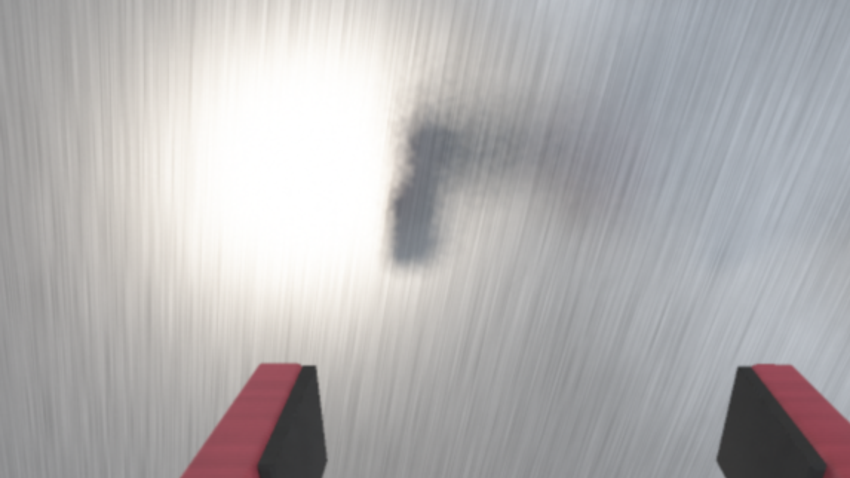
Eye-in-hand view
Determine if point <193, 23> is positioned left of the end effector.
Yes.
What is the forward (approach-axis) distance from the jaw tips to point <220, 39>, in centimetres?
5.2 centimetres.
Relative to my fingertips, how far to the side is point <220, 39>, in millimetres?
64 millimetres to the left.
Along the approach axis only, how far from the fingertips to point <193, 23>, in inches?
2.1 inches.
